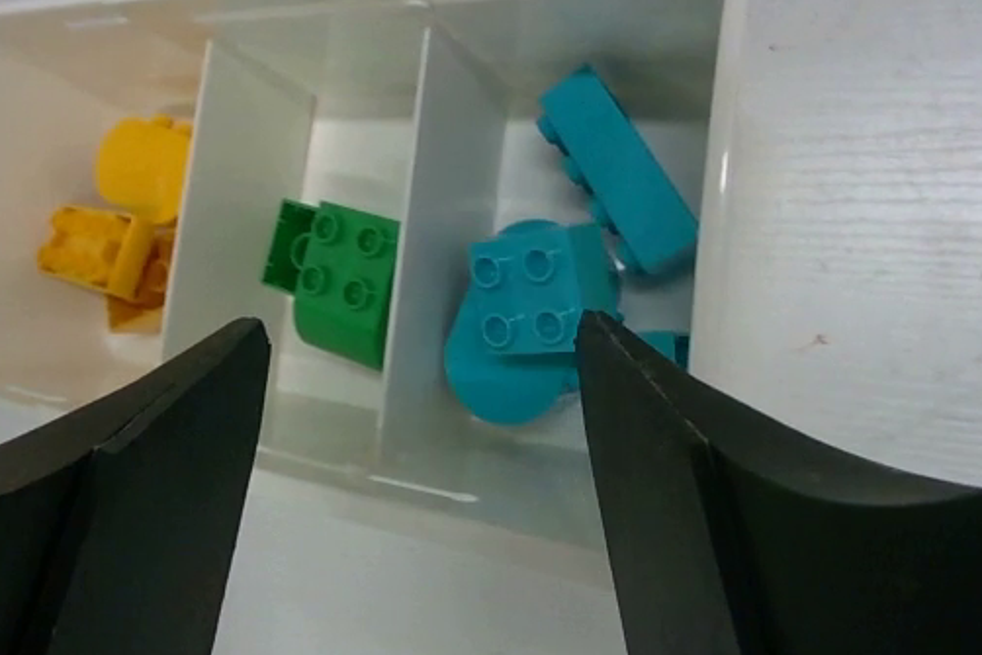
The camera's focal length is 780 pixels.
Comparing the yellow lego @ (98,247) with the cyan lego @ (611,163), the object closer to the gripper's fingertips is the cyan lego.
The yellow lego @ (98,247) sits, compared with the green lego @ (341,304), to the left in the photo.
